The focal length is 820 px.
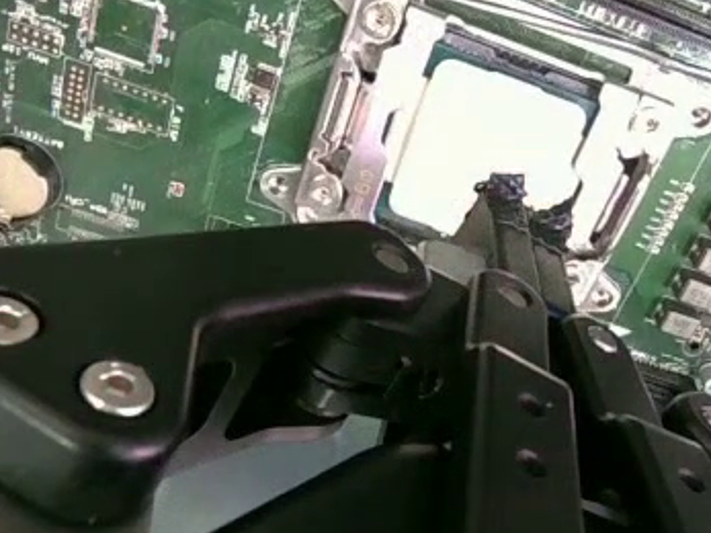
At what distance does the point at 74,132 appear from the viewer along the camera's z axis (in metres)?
0.220

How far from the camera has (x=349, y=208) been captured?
8.36 inches

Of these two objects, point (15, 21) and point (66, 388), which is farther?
point (15, 21)

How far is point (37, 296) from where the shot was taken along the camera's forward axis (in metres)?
0.079

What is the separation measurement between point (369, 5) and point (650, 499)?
137 mm

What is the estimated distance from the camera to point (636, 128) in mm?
192

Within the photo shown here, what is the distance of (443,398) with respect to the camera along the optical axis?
9.9 centimetres

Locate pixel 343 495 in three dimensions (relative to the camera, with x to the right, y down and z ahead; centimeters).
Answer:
(-0.1, 2.2, 7.8)

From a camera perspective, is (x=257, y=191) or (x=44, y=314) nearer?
(x=44, y=314)

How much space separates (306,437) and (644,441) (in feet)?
0.145

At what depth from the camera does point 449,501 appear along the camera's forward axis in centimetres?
7.7

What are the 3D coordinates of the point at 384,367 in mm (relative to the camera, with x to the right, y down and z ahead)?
(4, 14, 109)

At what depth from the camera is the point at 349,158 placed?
206 mm

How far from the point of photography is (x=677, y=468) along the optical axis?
8.9 cm

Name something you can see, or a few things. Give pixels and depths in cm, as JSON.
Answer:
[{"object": "cpu cover", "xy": [351, 113], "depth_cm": 20.1}]

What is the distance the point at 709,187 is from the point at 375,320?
0.133 m

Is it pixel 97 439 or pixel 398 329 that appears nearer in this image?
pixel 97 439
